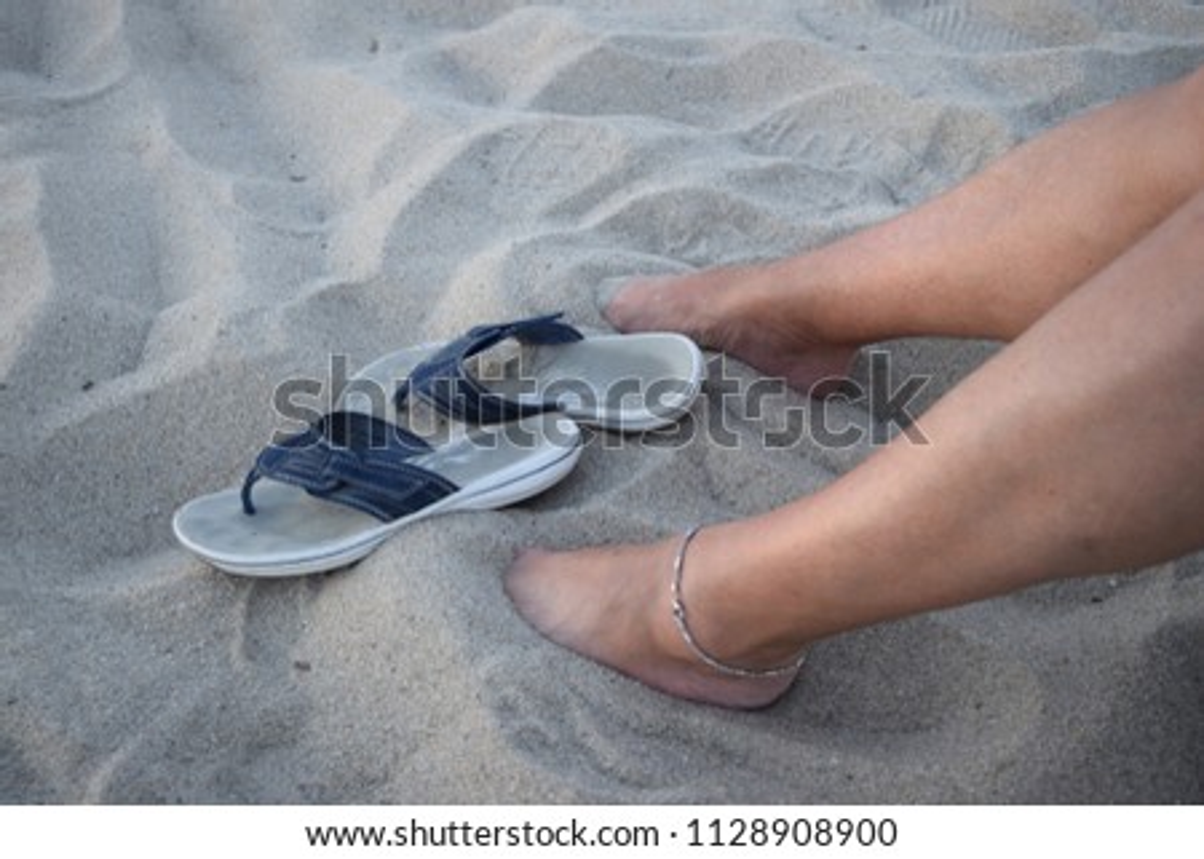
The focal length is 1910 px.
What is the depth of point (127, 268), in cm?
128.5
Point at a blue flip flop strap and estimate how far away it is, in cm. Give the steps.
Location: (354, 466)
Edge pixels: (260, 456), (456, 485)
Apparent size = sqrt((456 - 260)**2 + (485 - 456)**2) = 198 px
Real size ~ 11.2 cm
Depth = focal length * real size / apparent size = 1910 * 11.2 / 198 = 108.0 cm
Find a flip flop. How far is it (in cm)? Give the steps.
Location: (365, 491)
Edge pixels: (177, 533), (579, 437)
Apparent size = sqrt((579 - 177)**2 + (533 - 437)**2) = 413 px
Real size ~ 23.5 cm
Depth = focal length * real size / apparent size = 1910 * 23.5 / 413 = 108.7 cm
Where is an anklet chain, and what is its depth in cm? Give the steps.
Location: (691, 638)
Edge pixels: (675, 557), (755, 675)
Apparent size = sqrt((755 - 675)**2 + (675 - 557)**2) = 143 px
Real size ~ 7.3 cm
Depth = focal length * real size / apparent size = 1910 * 7.3 / 143 = 97.5 cm
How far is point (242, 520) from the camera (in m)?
1.086
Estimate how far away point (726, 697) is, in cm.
98.2
